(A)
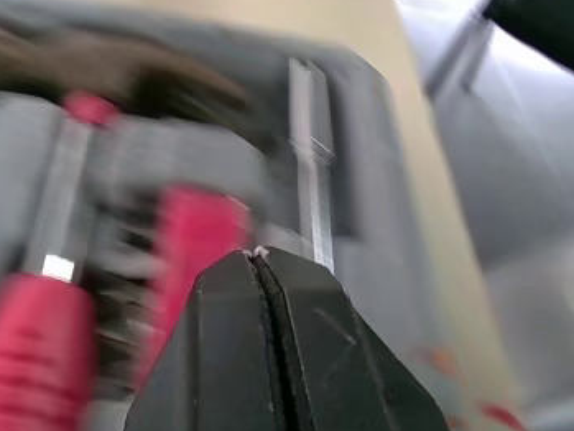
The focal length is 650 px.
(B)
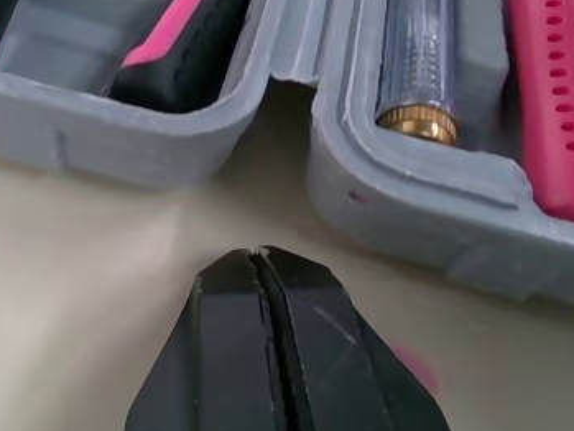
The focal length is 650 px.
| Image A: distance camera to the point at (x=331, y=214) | 14.5 cm |
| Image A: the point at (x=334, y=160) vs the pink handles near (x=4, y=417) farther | The point at (x=334, y=160) |
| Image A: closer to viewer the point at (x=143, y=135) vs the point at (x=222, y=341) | The point at (x=222, y=341) |
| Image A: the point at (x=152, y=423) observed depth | 6.4 cm |
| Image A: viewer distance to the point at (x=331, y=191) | 15.1 cm |
